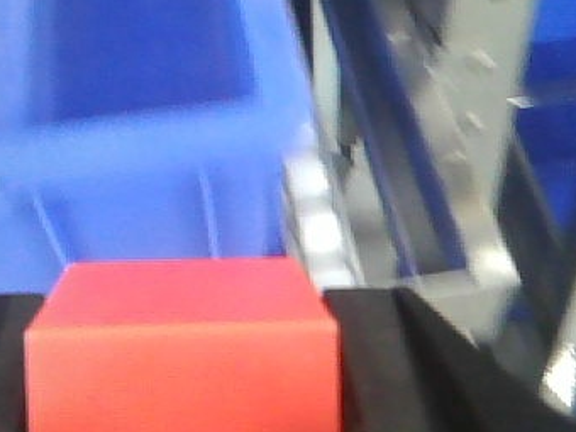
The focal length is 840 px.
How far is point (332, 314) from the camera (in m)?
0.104
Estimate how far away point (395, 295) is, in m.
0.108
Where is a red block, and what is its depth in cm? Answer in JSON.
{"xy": [183, 378], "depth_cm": 9.2}
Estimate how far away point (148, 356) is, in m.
0.091
